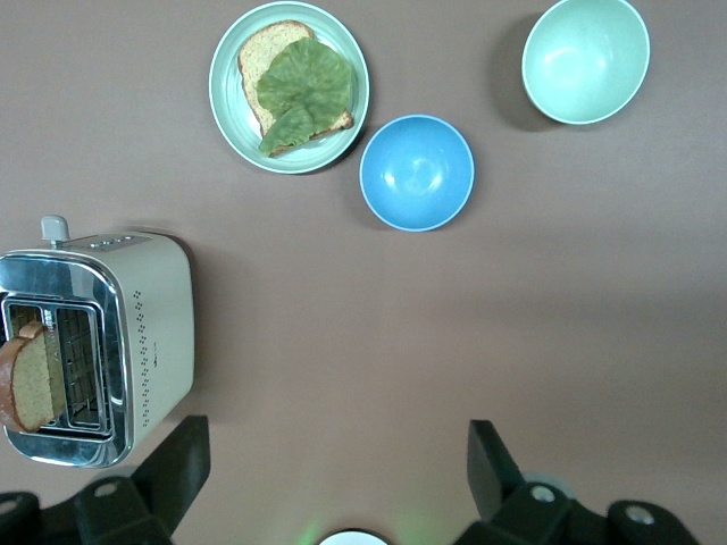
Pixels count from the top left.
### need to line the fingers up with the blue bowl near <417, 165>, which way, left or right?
right

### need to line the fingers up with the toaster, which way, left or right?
left

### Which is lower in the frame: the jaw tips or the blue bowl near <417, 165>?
the jaw tips

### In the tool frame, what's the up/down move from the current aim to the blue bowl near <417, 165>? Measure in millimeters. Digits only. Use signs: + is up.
169

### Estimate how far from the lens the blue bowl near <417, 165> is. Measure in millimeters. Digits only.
556

